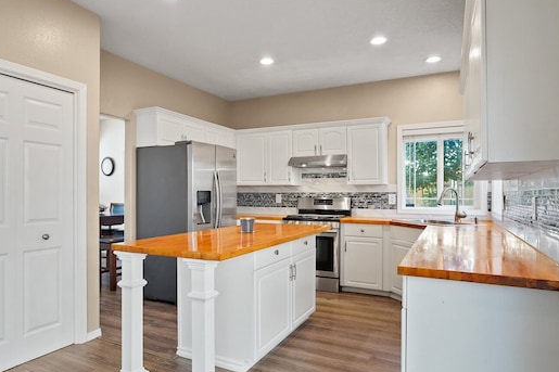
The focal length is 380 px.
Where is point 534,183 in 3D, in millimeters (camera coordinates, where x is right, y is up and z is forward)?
(1382, 11, 2177)

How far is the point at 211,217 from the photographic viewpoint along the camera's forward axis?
166 inches

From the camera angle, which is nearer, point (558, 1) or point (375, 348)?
point (558, 1)

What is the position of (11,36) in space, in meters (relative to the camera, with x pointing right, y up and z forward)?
(-1.78, 0.99, 2.41)

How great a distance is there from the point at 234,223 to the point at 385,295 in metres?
1.94

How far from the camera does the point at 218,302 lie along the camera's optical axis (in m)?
2.55

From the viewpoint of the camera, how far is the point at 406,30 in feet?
11.6

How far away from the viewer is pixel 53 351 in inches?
105

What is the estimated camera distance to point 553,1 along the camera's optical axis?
1532 millimetres

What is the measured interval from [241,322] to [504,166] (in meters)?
1.73

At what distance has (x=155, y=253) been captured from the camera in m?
2.01

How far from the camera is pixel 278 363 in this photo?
8.39 ft

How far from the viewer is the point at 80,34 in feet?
9.48

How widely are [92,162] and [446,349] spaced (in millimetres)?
2712

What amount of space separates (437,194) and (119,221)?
4.41 m

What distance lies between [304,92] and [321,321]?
3.33 m

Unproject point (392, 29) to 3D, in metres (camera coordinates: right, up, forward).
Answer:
(1.00, 1.40, 3.51)

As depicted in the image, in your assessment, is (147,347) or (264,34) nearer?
(147,347)

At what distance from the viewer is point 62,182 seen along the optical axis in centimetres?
274

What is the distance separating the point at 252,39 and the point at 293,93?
2046 mm

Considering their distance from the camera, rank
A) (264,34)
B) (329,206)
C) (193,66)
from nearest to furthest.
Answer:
(264,34) → (193,66) → (329,206)

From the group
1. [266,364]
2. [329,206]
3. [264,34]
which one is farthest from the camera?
[329,206]

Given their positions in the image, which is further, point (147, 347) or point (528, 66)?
point (147, 347)
